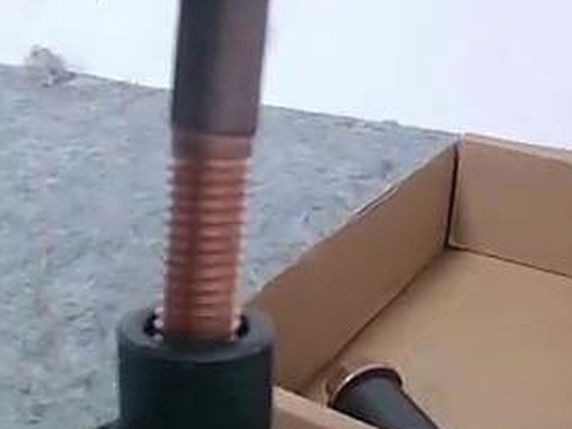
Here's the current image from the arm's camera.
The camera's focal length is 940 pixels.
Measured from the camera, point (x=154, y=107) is 0.49 meters away.
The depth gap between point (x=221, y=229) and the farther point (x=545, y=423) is 0.14 meters.
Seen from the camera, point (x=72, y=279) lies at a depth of 0.32 meters.
